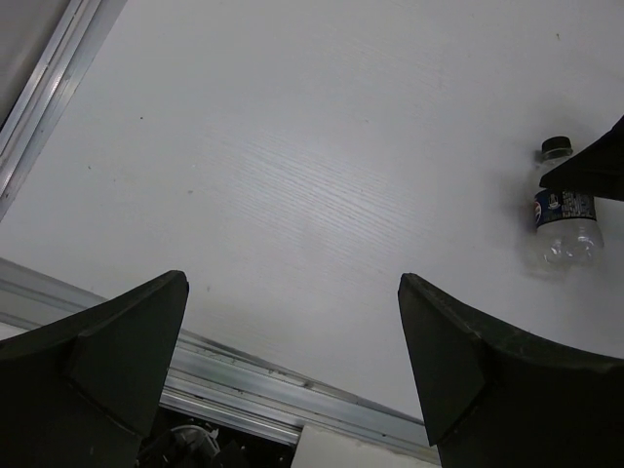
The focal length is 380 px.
Prompt: how far between the aluminium rail seen at (292, 385) and point (202, 223)
Response: 0.20 meters

Prompt: how far between point (555, 256) and point (214, 374)
Response: 0.40 meters

Prompt: how far between point (320, 302) and point (288, 147)
Response: 0.18 meters

